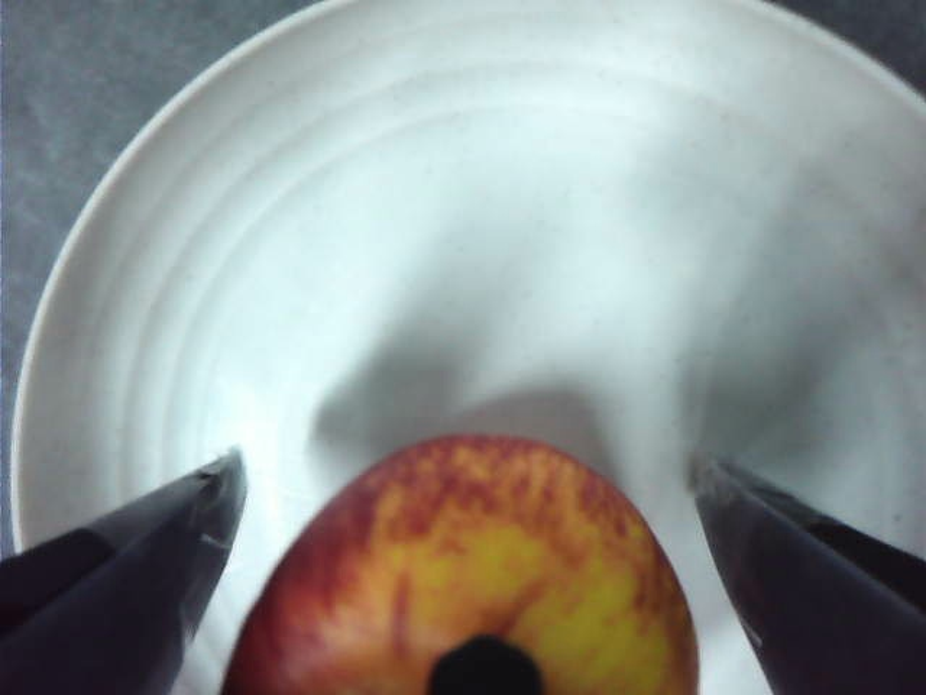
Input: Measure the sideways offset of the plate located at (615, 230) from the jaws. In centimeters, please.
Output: 2.9 cm to the right
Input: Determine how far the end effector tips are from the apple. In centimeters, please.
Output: around 5.5 cm
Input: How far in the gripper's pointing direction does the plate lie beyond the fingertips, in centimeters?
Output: around 1.6 cm
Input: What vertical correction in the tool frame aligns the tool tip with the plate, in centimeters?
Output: 4.6 cm up
